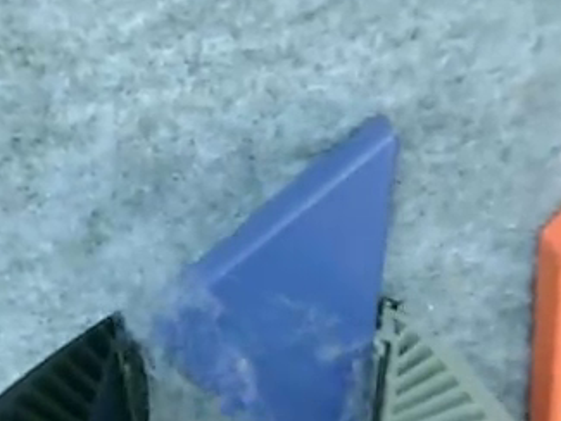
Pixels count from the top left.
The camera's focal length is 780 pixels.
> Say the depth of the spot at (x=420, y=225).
about 116 mm
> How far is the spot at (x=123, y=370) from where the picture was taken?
about 117 mm
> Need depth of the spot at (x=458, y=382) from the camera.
about 105 mm
